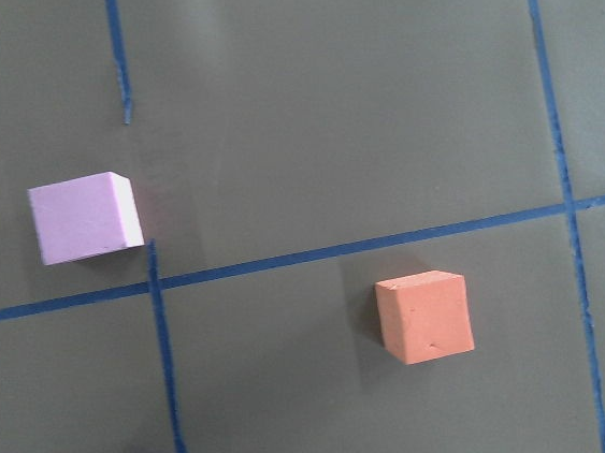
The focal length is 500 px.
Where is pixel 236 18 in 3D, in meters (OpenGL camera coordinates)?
(-0.059, 0.188, -0.453)

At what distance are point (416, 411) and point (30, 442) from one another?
340 mm

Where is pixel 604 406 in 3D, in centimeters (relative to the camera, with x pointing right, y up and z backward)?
(29.3, -17.5, -48.5)

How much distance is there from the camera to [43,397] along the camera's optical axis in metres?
0.421

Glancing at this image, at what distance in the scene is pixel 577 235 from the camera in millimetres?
489

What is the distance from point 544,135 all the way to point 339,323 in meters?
0.268

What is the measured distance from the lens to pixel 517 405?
0.474 metres

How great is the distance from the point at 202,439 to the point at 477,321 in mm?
273

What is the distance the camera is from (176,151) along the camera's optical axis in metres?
0.442

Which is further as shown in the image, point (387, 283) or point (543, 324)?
point (543, 324)

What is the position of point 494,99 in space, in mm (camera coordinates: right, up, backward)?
(183, 121, -480)

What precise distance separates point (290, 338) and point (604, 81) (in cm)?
39.5

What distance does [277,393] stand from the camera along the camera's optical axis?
1.464 feet

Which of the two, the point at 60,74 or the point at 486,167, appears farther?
the point at 486,167

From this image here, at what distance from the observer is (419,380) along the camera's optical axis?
46.3 cm

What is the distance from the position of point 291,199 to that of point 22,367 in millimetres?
274

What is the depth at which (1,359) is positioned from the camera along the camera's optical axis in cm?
41.8

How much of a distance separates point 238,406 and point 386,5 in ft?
1.284

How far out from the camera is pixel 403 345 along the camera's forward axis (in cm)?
40.3

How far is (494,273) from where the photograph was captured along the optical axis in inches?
18.72
